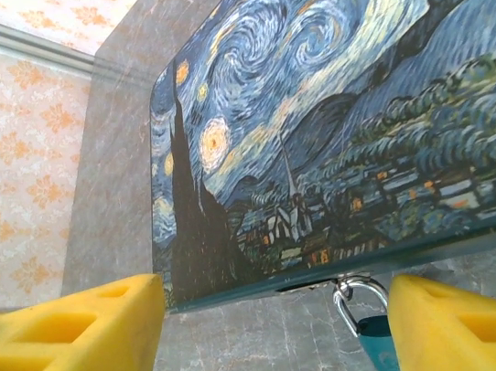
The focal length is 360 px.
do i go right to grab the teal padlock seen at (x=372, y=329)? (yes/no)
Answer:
yes
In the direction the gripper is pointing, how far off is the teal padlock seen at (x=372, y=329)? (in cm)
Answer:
2.3 cm
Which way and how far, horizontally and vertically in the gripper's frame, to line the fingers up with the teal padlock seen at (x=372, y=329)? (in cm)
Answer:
right by 3.6 cm, down by 4.4 cm
